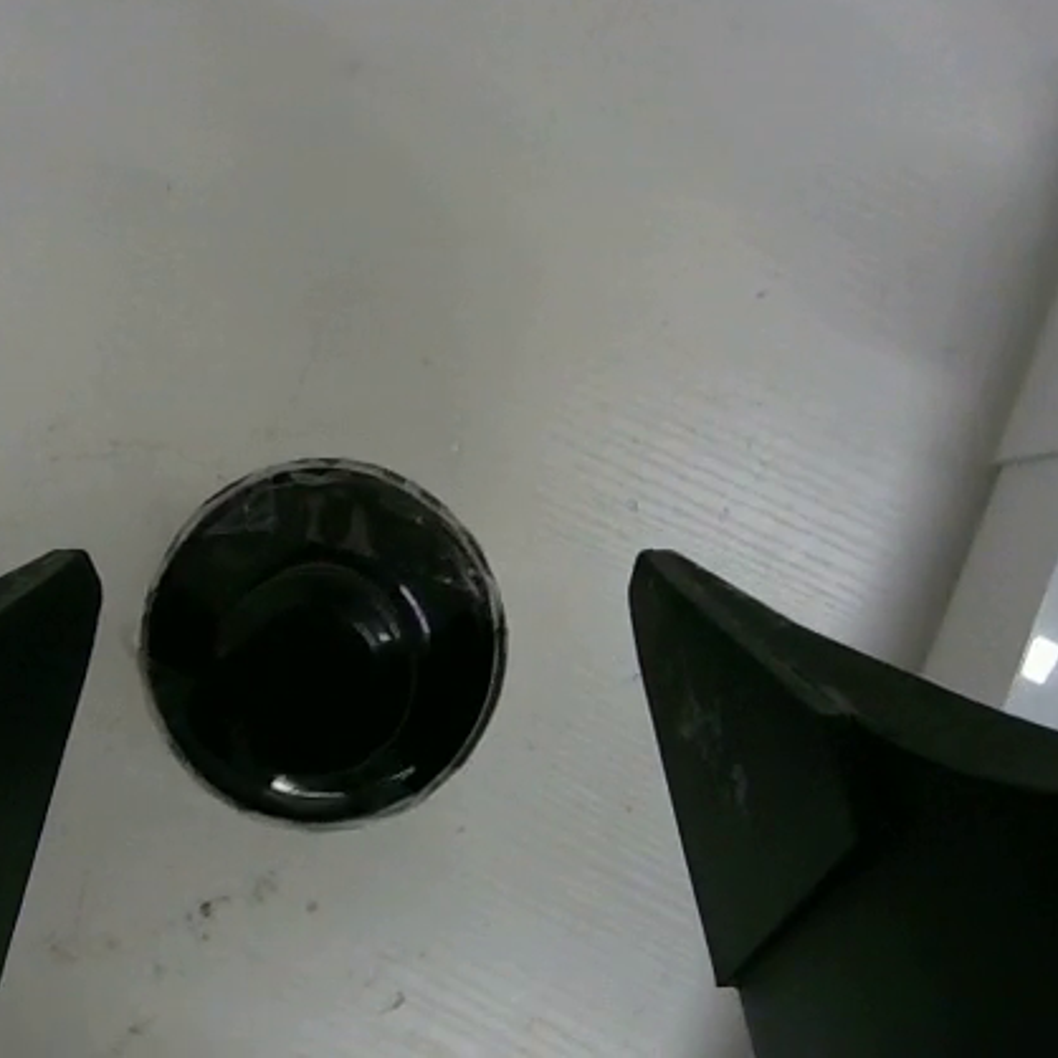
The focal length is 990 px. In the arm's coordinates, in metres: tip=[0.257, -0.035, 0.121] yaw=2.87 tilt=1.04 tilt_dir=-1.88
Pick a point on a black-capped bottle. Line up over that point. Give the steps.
Black-capped bottle: at (322, 641)
Where the gripper would land: (360, 574)
Gap right in the picture ≈ -0.006 m
Gap up in the picture ≈ -0.010 m
Picture right, in the arm's axes = (cos(yaw), sin(yaw)) = (cos(2.87), sin(2.87)) = (-0.963, 0.268)
Picture up, in the arm's axes = (-sin(yaw), cos(yaw)) = (-0.268, -0.963)
Move = gap right * picture right + gap up * picture up = -0.006 * (-0.963, 0.268) + (-0.010) * (-0.268, -0.963) = (0.008, 0.008) m
Goal = tip + move = (0.257, -0.035) + (0.008, 0.008) = (0.265, -0.027) m
Length of the move = sqrt(0.008^2 + 0.008^2) = 0.011 m
Lined up before the move (within 0.02 m)? 0.011 < 0.02, so yes
